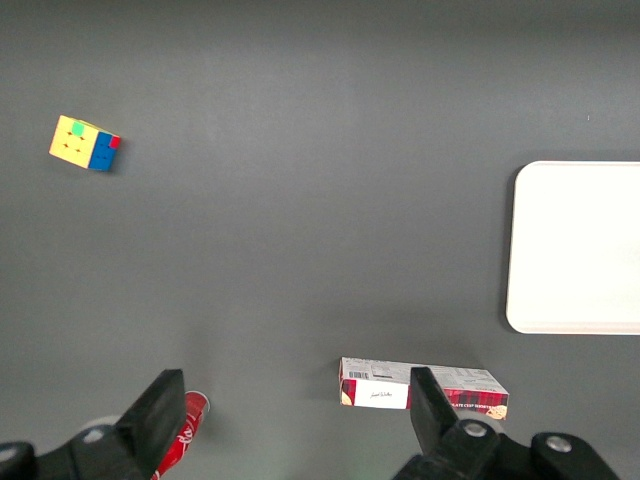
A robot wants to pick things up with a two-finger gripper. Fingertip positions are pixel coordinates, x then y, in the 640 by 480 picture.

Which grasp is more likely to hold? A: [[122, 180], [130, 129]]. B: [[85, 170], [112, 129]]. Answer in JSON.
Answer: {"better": "B", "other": "misses"}

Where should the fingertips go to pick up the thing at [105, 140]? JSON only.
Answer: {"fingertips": [[89, 172], [96, 120]]}

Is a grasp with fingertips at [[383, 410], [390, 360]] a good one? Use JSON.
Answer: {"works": true}

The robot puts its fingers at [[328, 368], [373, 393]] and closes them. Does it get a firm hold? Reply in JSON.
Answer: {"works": false, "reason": "finger_hits_object"}

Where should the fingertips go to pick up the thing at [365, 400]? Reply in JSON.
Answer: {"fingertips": [[362, 410], [375, 357]]}

